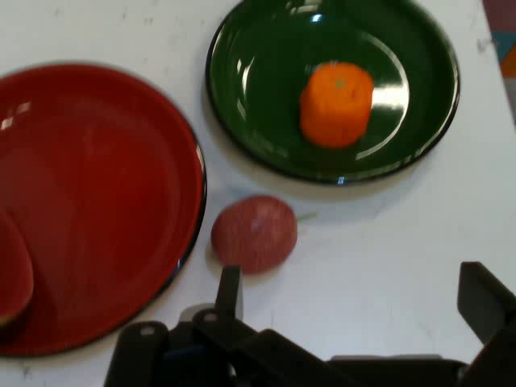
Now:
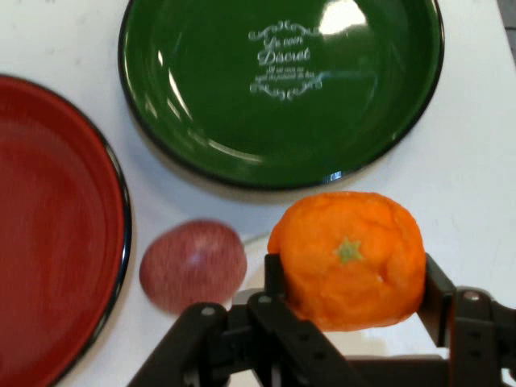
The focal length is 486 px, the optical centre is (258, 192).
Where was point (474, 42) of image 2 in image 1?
[480, 94]
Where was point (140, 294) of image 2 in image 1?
[202, 258]
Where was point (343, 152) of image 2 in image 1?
[376, 163]
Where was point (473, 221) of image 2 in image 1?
[478, 226]
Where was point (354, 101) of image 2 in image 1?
[386, 126]
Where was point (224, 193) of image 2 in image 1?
[277, 186]
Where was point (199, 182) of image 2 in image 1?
[257, 175]
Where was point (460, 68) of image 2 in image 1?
[469, 112]
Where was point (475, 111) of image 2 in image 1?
[480, 145]
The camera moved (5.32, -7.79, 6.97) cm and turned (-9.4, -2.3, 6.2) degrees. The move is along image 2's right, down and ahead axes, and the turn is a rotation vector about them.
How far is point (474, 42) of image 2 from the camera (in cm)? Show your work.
Same point in image 1: (480, 94)
Lens distortion: small
Without the rotation = (480, 94) rotated by (9.4, 2.3, -6.2) degrees = (499, -22)
Parallax in y = -22 − 42 = -64 px
Pixels from centre = -22 − 192 = -214 px
Depth = (focal length × move down − pixels from centre × move ahead) ÷ parallax = (486 × (-7.79) − (-214) × 6.97) ÷ (-64) = (-3785.94 − (-1491.58)) ÷ (-64) = -2294.36 ÷ (-64) = 35.8 cm
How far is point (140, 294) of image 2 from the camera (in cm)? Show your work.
Same point in image 1: (202, 258)
Lens distortion: small
Without the rotation = (202, 258) rotated by (9.4, 2.3, -6.2) degrees = (225, 182)
Parallax in y = 182 − 294 = -112 px
Pixels from centre = 182 − 192 = -10 px
Depth = (focal length × move down − pixels from centre × move ahead) ÷ parallax = (486 × (-7.79) − (-10) × 6.97) ÷ (-112) = (-3785.94 − (-69.7)) ÷ (-112) = -3716.24 ÷ (-112) = 33.2 cm
